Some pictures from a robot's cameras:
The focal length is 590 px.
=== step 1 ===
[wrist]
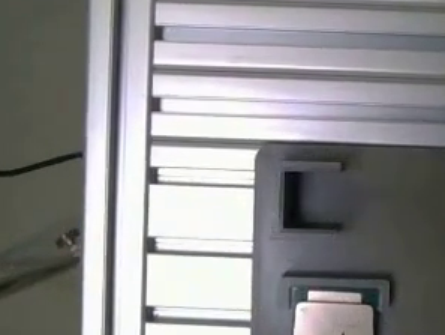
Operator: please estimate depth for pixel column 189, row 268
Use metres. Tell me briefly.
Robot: About 0.342m from the camera.
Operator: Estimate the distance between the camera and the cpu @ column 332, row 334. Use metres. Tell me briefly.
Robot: I'd estimate 0.305m.
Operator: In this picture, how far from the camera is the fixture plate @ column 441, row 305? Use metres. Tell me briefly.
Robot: I'd estimate 0.309m.
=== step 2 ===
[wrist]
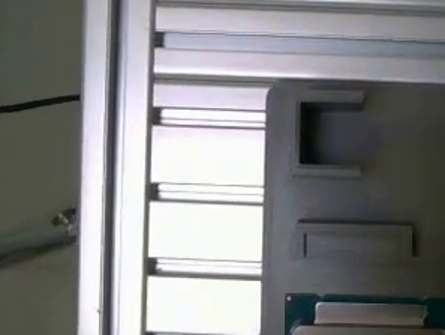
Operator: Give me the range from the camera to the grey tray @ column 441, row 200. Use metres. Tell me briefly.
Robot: It's about 0.288m away.
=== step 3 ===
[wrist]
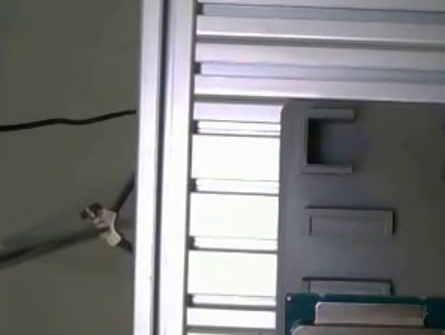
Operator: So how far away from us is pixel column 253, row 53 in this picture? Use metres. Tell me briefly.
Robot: 0.406m from the camera.
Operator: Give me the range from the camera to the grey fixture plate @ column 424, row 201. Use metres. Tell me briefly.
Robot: It's 0.378m away.
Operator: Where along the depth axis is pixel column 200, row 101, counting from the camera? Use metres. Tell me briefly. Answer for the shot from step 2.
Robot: Its depth is about 0.318m.
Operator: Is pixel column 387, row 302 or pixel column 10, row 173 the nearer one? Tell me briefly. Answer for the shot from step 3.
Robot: Pixel column 387, row 302, it seems.
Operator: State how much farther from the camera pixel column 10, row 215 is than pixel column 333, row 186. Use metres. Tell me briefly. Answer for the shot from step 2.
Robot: Approximately 0.930m.
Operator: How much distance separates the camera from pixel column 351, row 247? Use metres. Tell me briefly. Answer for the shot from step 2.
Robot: The depth is 0.287m.
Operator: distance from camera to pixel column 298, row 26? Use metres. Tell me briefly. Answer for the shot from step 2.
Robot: 0.308m, roughly.
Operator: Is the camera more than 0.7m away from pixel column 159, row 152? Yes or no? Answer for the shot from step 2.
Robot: No
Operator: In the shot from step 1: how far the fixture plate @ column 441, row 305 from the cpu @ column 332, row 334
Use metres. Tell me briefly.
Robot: Just about 0.064m.
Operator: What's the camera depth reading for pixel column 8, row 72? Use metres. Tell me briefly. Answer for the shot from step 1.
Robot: I'd say 1.263m.
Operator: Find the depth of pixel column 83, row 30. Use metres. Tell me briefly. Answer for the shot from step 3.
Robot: Roughly 1.307m.
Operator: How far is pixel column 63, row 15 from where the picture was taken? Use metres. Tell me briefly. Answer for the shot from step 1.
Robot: Close to 1.243m.
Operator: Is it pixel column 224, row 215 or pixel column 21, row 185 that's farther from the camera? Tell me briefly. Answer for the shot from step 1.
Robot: Pixel column 21, row 185.
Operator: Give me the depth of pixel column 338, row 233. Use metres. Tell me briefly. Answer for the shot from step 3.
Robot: That's 0.381m.
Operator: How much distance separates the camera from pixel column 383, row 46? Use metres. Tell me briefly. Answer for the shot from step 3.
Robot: Roughly 0.390m from the viewpoint.
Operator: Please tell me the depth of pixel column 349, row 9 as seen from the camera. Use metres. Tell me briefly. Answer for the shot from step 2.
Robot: That's 0.304m.
